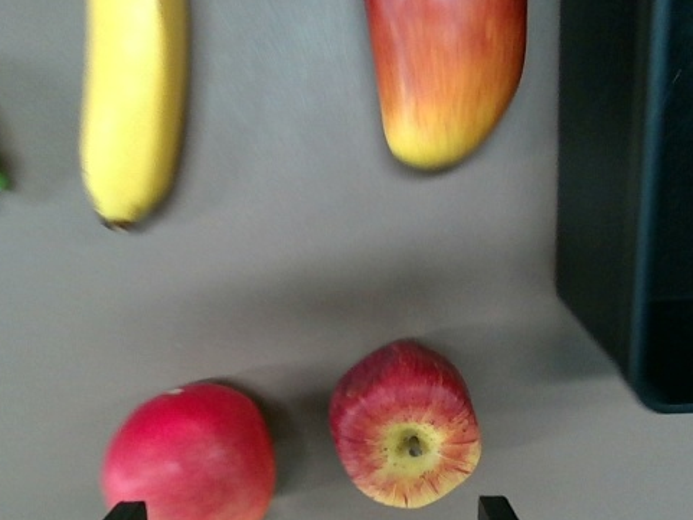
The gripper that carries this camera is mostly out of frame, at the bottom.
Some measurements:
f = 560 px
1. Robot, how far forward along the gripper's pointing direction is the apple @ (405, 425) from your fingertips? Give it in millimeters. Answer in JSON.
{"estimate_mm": 71}
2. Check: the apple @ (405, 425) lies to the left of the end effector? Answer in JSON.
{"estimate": false}
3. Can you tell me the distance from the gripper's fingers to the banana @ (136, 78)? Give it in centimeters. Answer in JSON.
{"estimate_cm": 17.7}
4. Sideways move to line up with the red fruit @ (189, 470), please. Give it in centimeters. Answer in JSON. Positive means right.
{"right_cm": -5.8}
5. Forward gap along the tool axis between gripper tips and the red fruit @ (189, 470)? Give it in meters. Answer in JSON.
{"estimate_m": 0.069}
